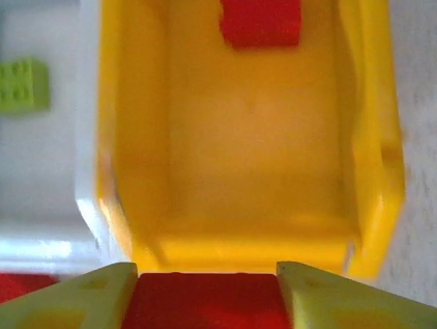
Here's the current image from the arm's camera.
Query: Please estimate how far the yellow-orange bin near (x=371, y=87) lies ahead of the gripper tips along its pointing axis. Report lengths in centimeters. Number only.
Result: 8.0
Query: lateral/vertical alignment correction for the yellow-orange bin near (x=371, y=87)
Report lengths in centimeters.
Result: 6.5 right / 1.9 up
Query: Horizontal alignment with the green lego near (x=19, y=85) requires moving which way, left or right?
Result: left
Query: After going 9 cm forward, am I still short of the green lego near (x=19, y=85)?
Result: yes
